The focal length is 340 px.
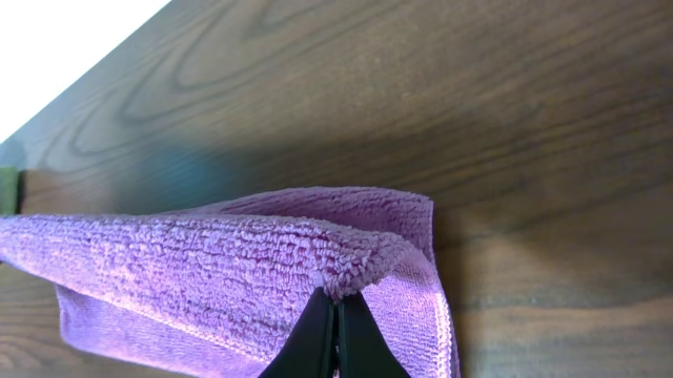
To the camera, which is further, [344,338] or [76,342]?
[76,342]

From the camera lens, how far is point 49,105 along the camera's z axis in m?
0.481

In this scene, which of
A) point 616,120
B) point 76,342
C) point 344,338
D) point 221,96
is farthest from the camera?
point 76,342

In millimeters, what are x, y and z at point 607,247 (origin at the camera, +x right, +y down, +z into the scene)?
(109, 24, 134)

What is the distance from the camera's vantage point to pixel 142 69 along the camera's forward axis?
0.359 metres

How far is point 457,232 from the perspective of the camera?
165mm

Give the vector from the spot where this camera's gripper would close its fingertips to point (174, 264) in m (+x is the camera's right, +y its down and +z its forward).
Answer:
(-0.066, -0.003, 0.046)

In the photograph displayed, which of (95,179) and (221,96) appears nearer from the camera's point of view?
(221,96)

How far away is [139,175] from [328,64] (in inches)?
8.57

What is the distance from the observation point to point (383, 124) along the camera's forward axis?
19.7 centimetres

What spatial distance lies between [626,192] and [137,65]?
425 millimetres

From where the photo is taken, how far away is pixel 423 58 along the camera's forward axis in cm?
19.2

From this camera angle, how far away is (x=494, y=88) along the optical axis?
0.551ft

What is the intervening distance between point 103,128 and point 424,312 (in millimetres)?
395

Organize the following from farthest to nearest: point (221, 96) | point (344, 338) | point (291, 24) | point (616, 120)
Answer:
point (221, 96)
point (291, 24)
point (616, 120)
point (344, 338)

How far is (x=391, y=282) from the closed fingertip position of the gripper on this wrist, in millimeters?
65

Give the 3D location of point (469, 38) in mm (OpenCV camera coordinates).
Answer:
(72, -79, 179)

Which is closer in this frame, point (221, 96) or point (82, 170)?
point (221, 96)

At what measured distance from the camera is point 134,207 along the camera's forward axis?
31.9 cm

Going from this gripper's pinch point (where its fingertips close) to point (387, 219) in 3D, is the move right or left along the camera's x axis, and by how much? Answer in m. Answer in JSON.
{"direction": "right", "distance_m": 0.027}

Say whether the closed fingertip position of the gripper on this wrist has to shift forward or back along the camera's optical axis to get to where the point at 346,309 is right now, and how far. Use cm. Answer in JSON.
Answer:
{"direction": "back", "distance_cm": 1.8}

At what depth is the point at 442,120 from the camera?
0.179m

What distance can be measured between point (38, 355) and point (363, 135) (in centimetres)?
42.5

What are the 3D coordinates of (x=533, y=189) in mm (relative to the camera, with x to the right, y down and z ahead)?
(89, 1, 151)

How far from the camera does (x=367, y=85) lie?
0.680ft

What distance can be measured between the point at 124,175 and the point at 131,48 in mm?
152

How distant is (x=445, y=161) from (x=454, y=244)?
4.2 centimetres
